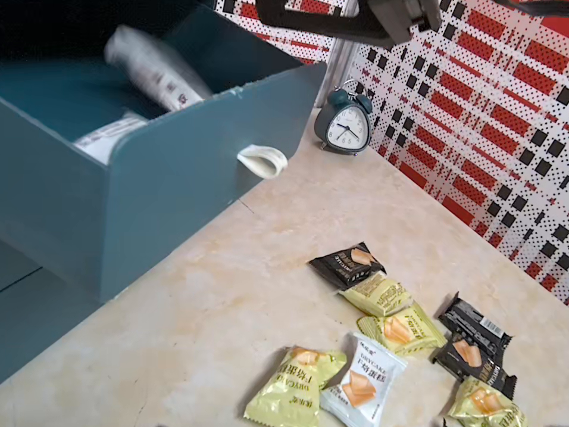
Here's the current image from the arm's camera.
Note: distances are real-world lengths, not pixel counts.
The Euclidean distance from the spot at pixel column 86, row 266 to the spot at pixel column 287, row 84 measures 5.1in.
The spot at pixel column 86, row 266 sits 6.1in from the camera.
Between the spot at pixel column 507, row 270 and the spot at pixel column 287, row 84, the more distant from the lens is the spot at pixel column 507, row 270.
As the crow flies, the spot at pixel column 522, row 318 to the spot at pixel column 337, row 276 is 10.6in.
